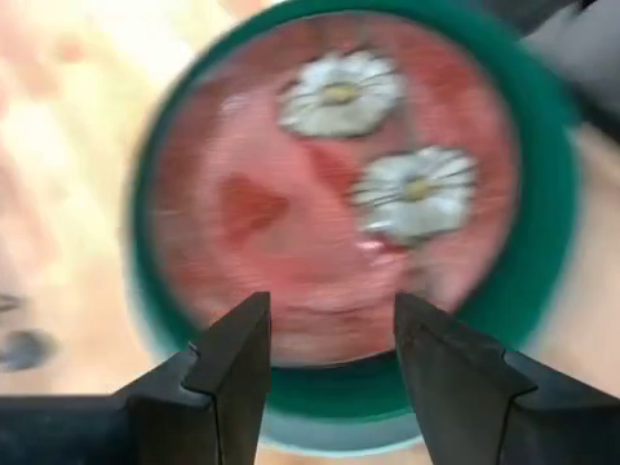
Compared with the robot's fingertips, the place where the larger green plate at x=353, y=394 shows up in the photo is lower.
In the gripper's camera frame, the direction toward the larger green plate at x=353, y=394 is down.
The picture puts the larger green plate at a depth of 0.199 m.
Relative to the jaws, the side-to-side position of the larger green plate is 0.017 m right.
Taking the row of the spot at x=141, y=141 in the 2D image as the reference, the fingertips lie below it.
